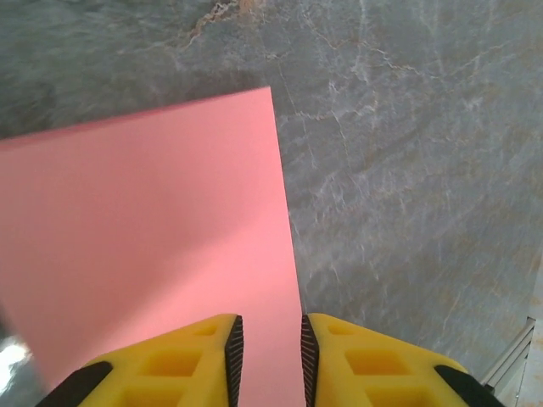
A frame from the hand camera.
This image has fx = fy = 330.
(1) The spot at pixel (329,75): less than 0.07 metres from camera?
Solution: no
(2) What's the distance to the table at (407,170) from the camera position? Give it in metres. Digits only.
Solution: 0.207
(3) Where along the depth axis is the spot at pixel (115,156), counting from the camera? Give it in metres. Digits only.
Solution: 0.095
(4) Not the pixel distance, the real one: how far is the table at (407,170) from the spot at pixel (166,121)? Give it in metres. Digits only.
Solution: 0.157
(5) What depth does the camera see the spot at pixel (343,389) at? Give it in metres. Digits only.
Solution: 0.056
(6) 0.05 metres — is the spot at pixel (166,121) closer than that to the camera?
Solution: no
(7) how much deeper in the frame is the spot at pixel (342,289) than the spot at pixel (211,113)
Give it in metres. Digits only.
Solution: 0.077
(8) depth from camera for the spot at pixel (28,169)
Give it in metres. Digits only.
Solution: 0.083
